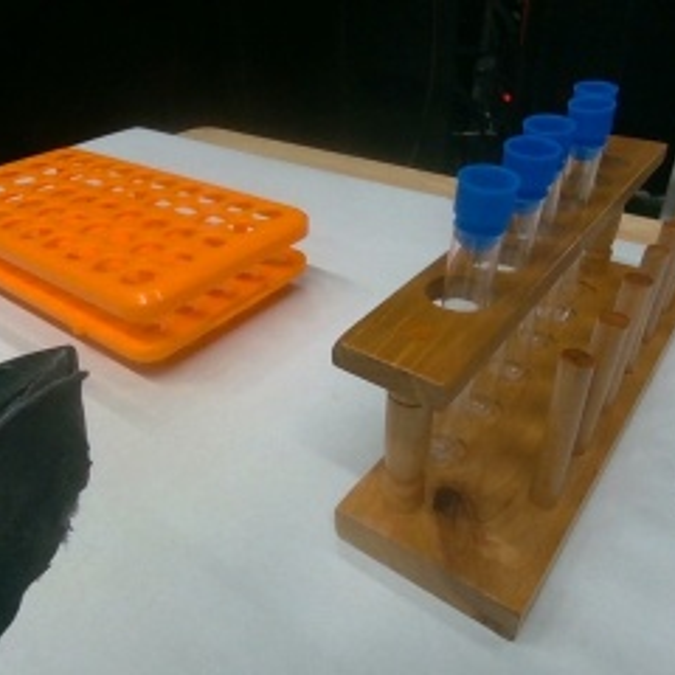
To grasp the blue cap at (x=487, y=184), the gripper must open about 14 millimetres.
